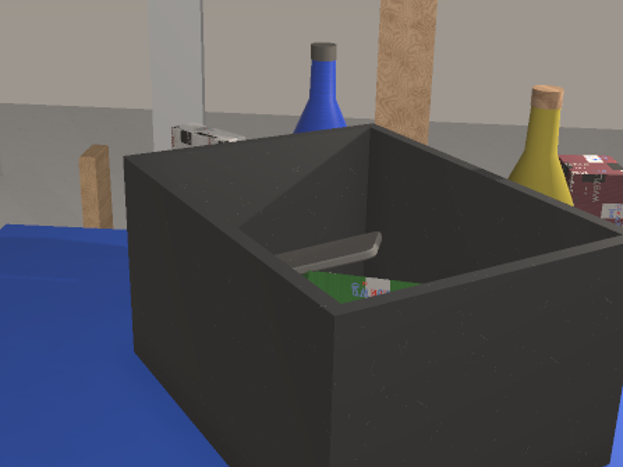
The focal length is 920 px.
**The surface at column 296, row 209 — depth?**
103.1 cm

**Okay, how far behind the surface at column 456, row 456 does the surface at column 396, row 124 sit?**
175.0 cm

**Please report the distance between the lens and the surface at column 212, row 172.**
96.1 cm

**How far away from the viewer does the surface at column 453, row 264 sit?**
95.3 cm

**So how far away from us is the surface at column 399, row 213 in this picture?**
102.4 cm

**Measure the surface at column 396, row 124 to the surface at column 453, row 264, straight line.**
154.4 cm

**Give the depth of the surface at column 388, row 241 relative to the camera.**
105.3 cm

